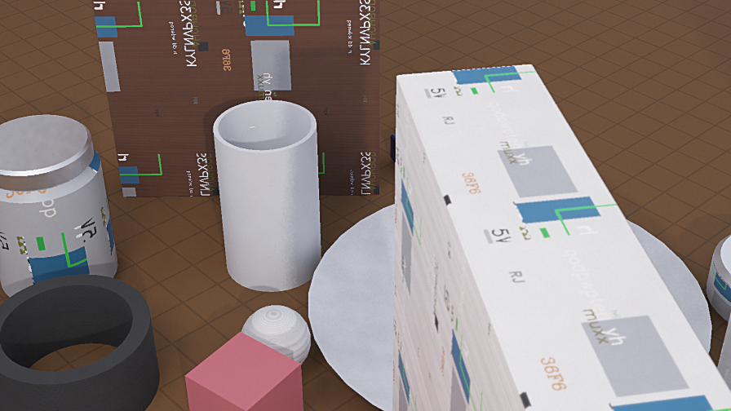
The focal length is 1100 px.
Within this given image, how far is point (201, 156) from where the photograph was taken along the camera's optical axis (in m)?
0.81

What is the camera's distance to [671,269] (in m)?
0.73

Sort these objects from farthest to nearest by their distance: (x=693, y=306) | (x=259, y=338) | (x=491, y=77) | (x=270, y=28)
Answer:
(x=270, y=28)
(x=693, y=306)
(x=259, y=338)
(x=491, y=77)

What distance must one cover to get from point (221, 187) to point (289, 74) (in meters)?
0.11

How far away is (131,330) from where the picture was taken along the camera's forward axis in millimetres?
636

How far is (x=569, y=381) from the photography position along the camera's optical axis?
0.870 feet

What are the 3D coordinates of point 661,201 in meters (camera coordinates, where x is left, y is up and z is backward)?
(-0.222, 0.003, -0.824)

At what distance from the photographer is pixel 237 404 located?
1.936ft

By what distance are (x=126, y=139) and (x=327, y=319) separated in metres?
0.22

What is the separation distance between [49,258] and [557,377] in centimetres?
49.6

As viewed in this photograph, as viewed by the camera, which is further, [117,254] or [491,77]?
[117,254]

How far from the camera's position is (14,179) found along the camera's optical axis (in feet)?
2.18

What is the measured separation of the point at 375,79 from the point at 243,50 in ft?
0.31

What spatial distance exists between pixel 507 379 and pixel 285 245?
1.495 feet

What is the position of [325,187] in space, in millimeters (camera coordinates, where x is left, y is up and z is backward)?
(30, 13, -828)

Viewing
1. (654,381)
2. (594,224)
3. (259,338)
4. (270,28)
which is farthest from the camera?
(270,28)

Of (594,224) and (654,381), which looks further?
(594,224)

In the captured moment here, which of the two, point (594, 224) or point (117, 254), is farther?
point (117, 254)

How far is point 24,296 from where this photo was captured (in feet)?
2.17

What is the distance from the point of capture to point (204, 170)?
818mm

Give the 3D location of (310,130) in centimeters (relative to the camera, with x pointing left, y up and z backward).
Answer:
(3.5, 4.8, -69.8)

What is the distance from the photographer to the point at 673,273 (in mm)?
724

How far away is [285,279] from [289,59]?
0.15 metres
